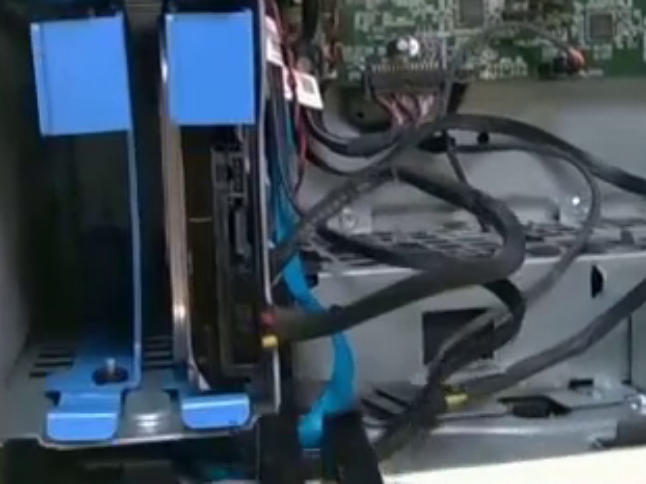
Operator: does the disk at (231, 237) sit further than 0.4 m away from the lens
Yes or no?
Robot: no
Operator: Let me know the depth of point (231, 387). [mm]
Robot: 208 mm
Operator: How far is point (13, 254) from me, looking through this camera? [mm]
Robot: 238 mm
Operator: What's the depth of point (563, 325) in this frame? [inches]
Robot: 11.3 in
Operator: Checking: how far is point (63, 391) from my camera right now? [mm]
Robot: 211 mm
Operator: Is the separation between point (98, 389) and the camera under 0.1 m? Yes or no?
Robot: no
